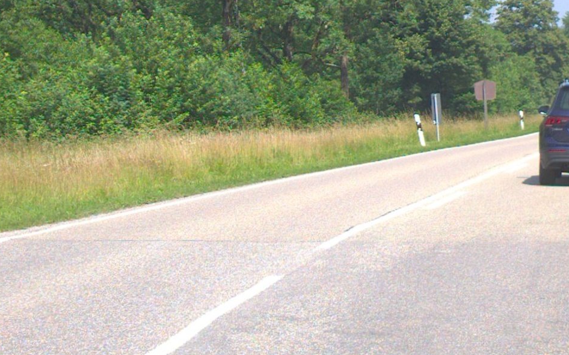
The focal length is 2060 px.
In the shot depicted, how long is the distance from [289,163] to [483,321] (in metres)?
26.8

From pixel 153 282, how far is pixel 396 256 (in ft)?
10.4

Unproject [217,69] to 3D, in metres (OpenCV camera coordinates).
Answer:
(-2.41, -3.88, 74.15)

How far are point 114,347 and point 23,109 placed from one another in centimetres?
5018

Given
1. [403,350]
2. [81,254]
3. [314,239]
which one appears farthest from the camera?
[314,239]

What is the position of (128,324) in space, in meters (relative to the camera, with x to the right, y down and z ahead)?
(-1.06, 1.00, 14.08)

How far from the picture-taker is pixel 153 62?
74.4 metres

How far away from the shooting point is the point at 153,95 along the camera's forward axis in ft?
234

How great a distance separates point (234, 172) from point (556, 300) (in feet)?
69.4

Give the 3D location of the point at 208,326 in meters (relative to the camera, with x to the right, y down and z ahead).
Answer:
(-0.51, 0.99, 13.82)

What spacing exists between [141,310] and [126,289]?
1.40m

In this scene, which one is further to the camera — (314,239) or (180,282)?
(314,239)

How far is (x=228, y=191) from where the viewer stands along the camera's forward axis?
3167cm

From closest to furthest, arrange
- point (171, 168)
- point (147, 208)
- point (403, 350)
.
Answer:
point (403, 350), point (147, 208), point (171, 168)

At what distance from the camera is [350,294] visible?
630 inches

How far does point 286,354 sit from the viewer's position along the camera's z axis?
12433 mm

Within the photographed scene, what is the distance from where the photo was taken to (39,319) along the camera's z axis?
14.4 meters

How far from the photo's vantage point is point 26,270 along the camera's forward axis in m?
18.2

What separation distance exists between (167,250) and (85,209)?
6447 millimetres

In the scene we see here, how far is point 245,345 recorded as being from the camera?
505 inches

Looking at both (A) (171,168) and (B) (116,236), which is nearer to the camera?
(B) (116,236)

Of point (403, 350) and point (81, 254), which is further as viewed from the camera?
point (81, 254)

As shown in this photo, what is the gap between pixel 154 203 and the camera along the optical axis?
27872 millimetres
